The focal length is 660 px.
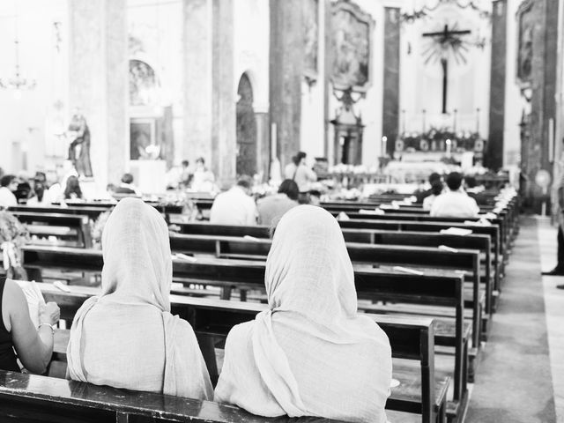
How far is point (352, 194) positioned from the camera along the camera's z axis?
15.0m

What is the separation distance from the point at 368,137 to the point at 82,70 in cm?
1396

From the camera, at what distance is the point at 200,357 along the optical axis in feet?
6.72

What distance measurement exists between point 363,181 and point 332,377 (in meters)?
17.8

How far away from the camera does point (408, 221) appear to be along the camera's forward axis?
22.6ft

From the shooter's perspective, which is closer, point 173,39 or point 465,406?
point 465,406

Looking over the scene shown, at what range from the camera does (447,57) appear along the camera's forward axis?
24.6m

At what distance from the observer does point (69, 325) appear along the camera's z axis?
431 centimetres

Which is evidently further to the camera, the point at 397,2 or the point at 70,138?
the point at 397,2

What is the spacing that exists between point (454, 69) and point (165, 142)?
12.6 meters

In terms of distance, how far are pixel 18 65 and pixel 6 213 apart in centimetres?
1605

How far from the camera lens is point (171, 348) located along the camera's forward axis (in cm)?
200

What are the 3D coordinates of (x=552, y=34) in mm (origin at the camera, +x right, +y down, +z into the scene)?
(7548, -4938, 18500)

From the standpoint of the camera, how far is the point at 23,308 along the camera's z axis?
2232 mm

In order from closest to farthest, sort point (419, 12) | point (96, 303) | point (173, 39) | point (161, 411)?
point (161, 411)
point (96, 303)
point (173, 39)
point (419, 12)

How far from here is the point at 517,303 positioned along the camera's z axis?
6.79 m

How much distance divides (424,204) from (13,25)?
15.2 m

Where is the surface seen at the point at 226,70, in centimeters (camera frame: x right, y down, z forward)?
(-130, -329, 1538)

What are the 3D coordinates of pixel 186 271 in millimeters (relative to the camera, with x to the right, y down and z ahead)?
(-635, 401, 4398)

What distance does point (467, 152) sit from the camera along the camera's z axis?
22281 mm

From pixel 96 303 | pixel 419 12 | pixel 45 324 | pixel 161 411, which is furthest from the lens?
pixel 419 12

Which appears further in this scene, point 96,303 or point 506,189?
point 506,189

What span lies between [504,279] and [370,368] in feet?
22.4
